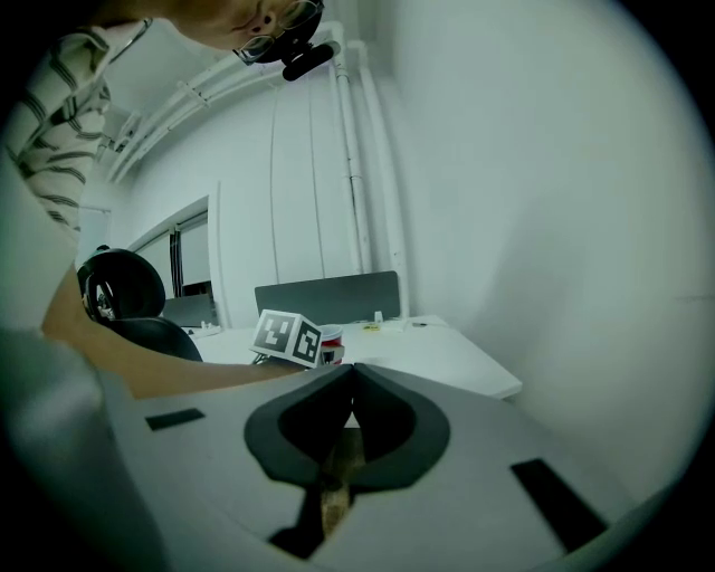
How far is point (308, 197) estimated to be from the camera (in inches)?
37.25

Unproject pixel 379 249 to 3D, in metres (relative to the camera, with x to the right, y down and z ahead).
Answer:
(0.136, -0.198, 0.942)

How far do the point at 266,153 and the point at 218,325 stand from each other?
4.136ft

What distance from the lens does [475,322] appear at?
91.3 centimetres

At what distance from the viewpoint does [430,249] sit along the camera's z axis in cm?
90.6

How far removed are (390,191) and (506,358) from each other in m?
1.32

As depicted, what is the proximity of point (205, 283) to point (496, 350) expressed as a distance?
2373mm

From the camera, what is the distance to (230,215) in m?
0.99

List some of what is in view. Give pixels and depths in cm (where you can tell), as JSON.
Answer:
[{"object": "cup", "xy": [332, 348], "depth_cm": 32.3}, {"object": "black office chair", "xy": [120, 292]}]

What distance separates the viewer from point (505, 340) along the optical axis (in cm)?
88.9

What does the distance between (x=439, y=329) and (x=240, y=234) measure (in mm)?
1286

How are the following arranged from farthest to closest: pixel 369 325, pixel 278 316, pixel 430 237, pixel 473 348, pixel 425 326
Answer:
pixel 430 237
pixel 369 325
pixel 425 326
pixel 473 348
pixel 278 316

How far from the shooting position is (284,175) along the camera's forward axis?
3.102 ft

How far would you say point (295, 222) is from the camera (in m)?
0.97

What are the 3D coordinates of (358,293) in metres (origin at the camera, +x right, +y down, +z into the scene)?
(0.014, 0.043, 0.844)

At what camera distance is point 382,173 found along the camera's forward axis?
0.84 metres

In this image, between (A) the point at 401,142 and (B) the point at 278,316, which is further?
(A) the point at 401,142

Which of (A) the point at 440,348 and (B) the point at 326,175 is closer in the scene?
(A) the point at 440,348
